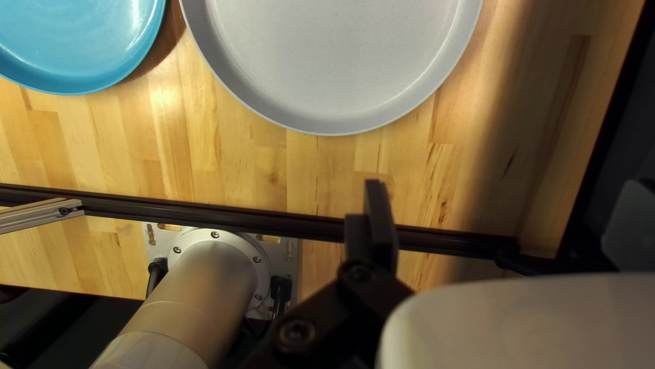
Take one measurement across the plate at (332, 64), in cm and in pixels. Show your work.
Real size ≈ 21.4 cm
Edge pixels: (211, 67), (453, 67)
Apparent size = 453 - 211 = 242 px
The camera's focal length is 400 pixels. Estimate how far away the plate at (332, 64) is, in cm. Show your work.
Depth = focal length · real size / apparent size = 400 · 21.4 / 242 = 35.4 cm
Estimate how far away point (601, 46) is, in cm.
33.8
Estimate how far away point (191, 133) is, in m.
0.418
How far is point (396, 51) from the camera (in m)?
0.355
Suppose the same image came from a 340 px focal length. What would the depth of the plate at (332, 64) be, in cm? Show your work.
Depth = focal length · real size / apparent size = 340 · 21.4 / 242 = 30.1 cm
